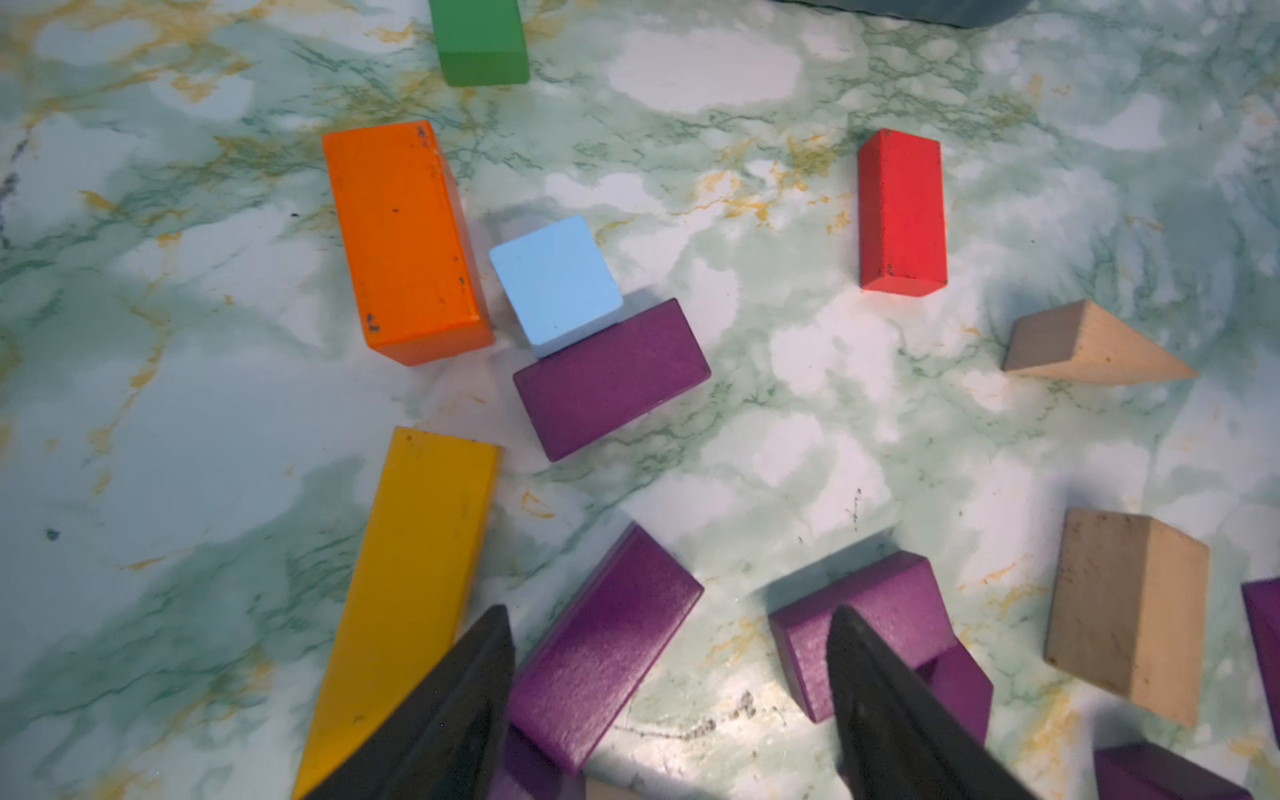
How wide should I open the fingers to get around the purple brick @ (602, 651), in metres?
approx. 0.031 metres
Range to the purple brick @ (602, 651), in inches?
approx. 5.3 inches
